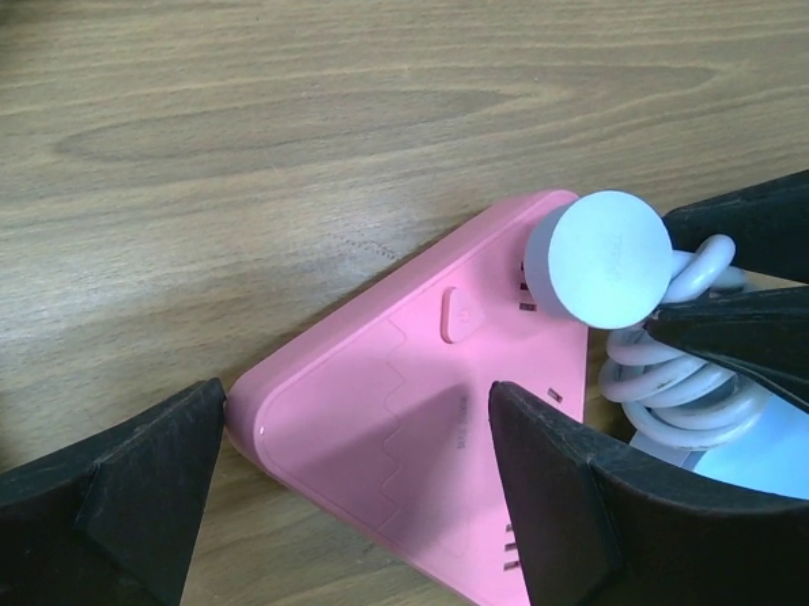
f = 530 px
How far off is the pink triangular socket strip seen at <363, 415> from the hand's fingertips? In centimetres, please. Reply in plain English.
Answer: The pink triangular socket strip seen at <363, 415> is located 0.9 cm from the end effector's fingertips.
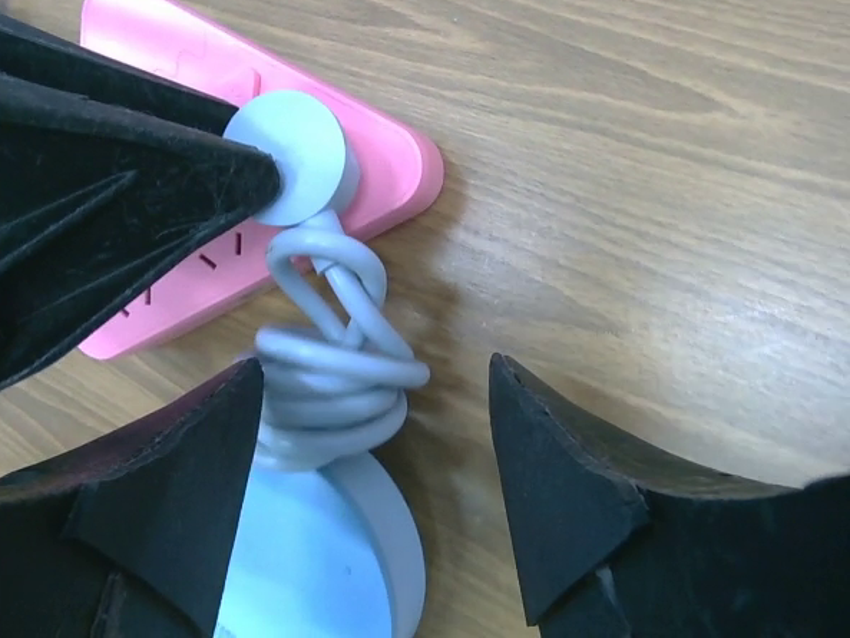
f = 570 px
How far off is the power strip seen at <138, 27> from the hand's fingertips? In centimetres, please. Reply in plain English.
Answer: The power strip seen at <138, 27> is located 13.9 cm from the end effector's fingertips.
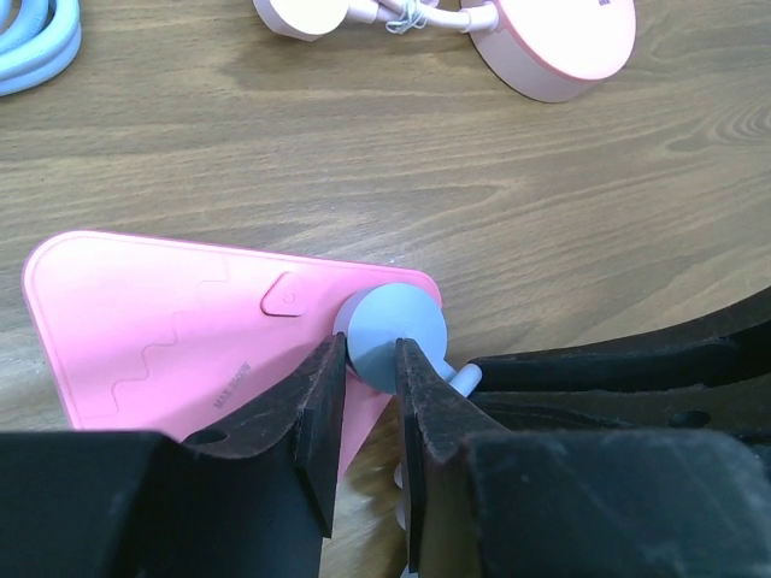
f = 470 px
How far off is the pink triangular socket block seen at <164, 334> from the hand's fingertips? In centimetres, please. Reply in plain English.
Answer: The pink triangular socket block seen at <164, 334> is located 6.1 cm from the end effector's fingertips.
